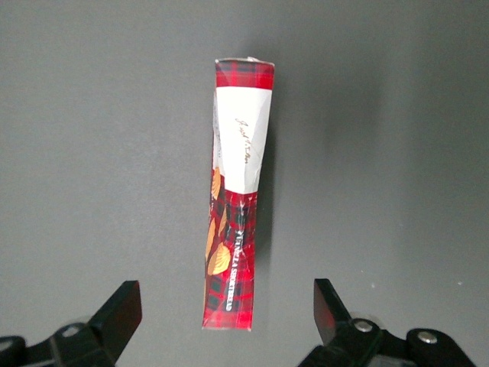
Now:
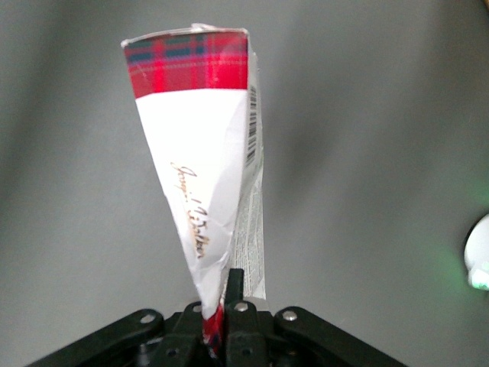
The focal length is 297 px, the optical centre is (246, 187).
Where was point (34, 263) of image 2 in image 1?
out of view
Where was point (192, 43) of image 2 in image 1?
moved
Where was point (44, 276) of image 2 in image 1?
out of view
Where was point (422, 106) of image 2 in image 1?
out of view
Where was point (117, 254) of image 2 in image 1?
[75, 302]
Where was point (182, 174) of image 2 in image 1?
moved
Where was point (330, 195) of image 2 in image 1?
[366, 85]
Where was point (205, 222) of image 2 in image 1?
moved
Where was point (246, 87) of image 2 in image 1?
moved
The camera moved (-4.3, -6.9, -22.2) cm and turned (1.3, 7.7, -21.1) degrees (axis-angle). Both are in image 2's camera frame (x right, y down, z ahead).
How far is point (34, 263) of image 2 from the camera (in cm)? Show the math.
In image 1: out of view, so can't triangulate
Depth ≈ 51.0 cm
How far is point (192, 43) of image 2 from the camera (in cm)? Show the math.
In image 1: it moved, so can't triangulate
Depth ≈ 9.0 cm
